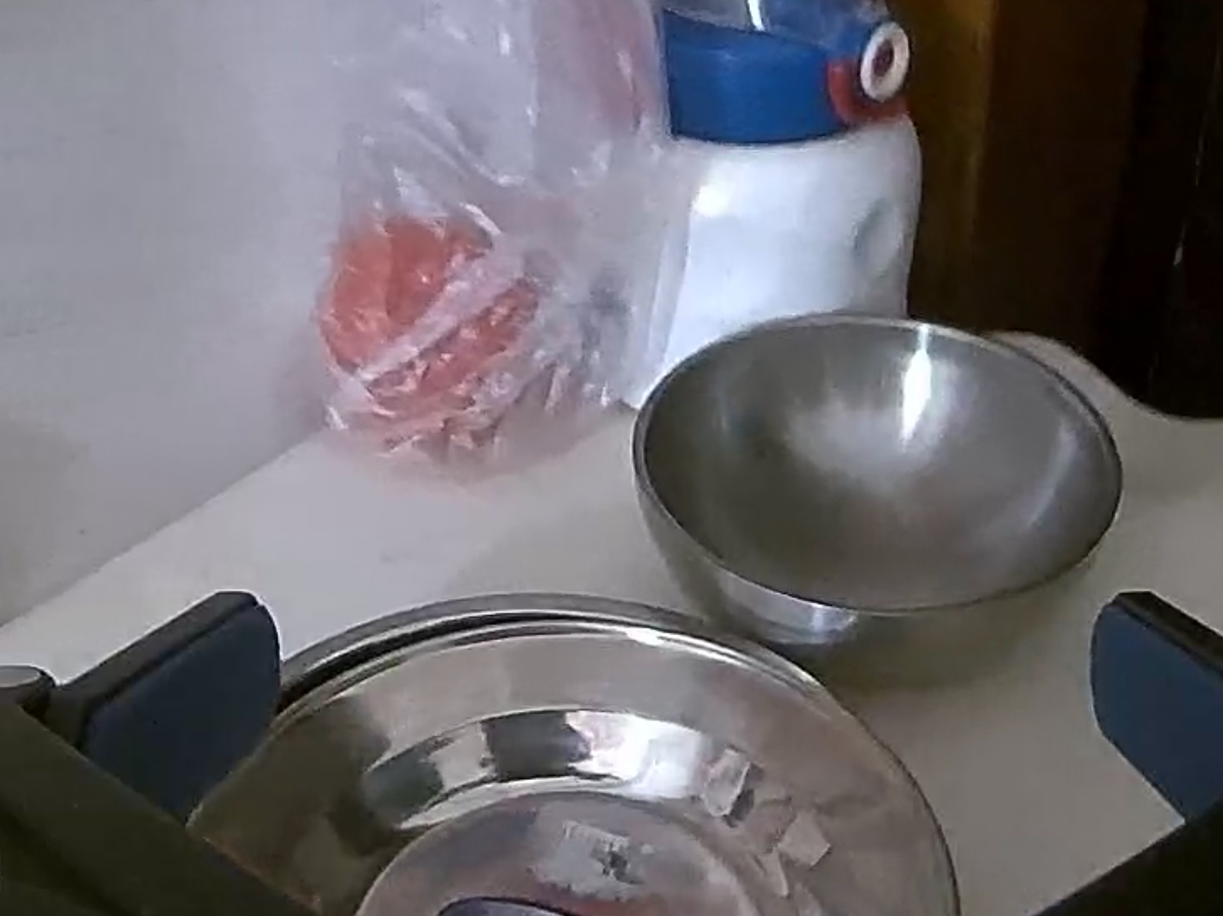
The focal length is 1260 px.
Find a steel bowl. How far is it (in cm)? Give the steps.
Pixel: (875, 489)
Edge pixels: (636, 486), (1119, 497)
Size in pixels = sqrt((1119 - 636)**2 + (497 - 486)**2) = 483 px
True size ~ 12.3 cm
Depth = focal length * true size / size in pixels = 1260 * 12.3 / 483 = 32.1 cm
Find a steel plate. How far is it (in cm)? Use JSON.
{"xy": [578, 785], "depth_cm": 27.0}
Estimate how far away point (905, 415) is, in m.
0.358
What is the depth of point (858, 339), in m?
0.365
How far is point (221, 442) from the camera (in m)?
0.374
